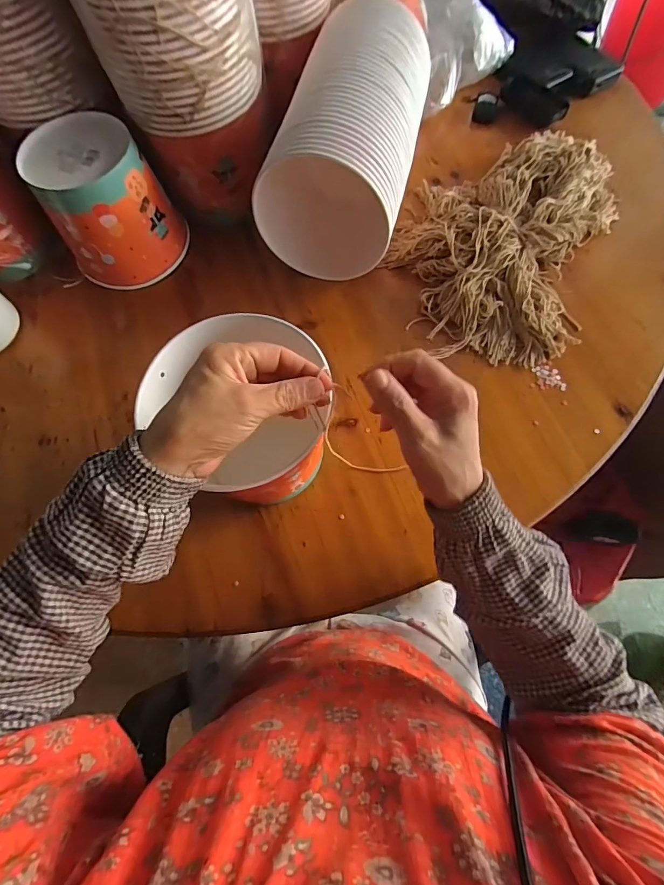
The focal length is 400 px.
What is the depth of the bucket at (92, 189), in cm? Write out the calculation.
Edge pixels: (52, 120), (156, 283)
Real size ~ 24.5 cm
Apparent size = sqrt((156 - 52)**2 + (283 - 120)**2) = 193 px
Depth = focal length * real size / apparent size = 400 * 24.5 / 193 = 50.8 cm
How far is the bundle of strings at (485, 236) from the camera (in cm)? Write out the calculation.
Edge pixels: (531, 134), (531, 370)
Real size ~ 30.9 cm
Apparent size = 370 - 134 = 236 px
Depth = focal length * real size / apparent size = 400 * 30.9 / 236 = 52.4 cm
